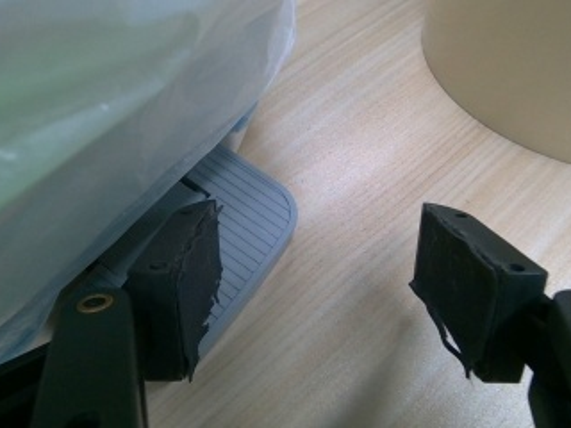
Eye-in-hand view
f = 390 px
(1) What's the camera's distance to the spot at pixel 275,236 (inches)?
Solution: Approximately 4.8 in.
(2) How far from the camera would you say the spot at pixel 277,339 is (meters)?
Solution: The spot at pixel 277,339 sits about 0.110 m away.
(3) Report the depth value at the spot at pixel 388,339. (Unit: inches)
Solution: Roughly 4.3 in.
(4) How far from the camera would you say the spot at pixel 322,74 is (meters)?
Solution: Its depth is about 0.171 m.
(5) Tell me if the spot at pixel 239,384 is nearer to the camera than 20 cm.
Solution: yes
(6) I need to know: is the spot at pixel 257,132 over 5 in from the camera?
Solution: yes
